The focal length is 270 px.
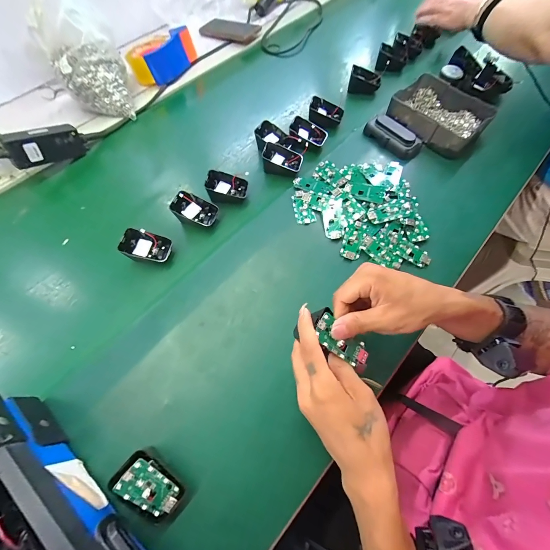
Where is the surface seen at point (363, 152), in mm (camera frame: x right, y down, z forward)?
(167, -232, 503)

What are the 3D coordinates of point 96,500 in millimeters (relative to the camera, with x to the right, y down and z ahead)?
(-177, 224, 264)

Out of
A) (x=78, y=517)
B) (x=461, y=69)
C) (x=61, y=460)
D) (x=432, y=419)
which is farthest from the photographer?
(x=461, y=69)

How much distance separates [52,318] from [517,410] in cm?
87.2

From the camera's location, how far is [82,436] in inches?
12.06

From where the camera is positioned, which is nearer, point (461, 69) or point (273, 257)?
point (273, 257)

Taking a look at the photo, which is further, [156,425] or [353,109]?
[353,109]

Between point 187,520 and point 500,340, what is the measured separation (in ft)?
1.261

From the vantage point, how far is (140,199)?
0.642 metres

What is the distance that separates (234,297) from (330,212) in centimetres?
20.2

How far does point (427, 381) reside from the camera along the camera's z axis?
1.492 ft

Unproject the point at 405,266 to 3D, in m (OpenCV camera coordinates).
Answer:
(0.195, -0.013, 0.396)

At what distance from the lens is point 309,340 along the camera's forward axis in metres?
0.259

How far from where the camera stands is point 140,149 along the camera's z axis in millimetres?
610

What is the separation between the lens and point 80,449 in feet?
0.986

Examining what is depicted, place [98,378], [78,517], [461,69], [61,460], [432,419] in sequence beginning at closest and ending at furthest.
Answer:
[78,517] → [61,460] → [98,378] → [432,419] → [461,69]

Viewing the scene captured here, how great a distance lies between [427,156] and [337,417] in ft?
1.621

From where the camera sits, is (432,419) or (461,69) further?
(461,69)

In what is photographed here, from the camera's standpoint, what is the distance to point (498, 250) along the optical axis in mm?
715

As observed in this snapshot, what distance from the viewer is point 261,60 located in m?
0.714

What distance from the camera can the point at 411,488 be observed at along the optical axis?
0.352 metres

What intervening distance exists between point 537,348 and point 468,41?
741mm

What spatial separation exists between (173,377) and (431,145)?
587mm
